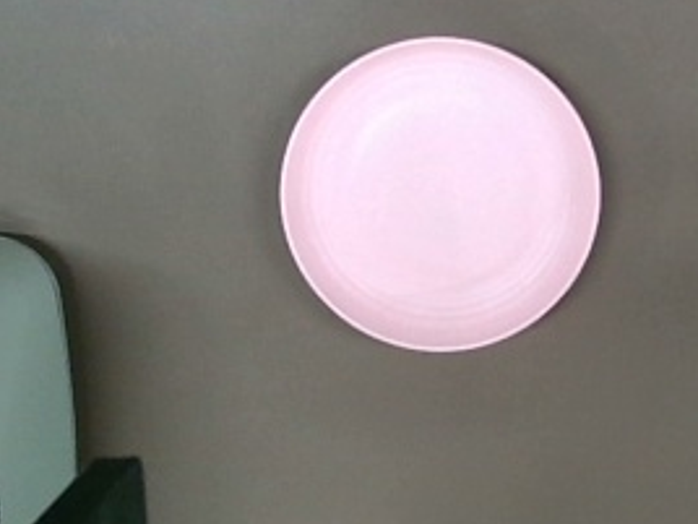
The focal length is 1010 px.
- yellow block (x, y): No yellow block visible.
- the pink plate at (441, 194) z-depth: 64.5 centimetres.
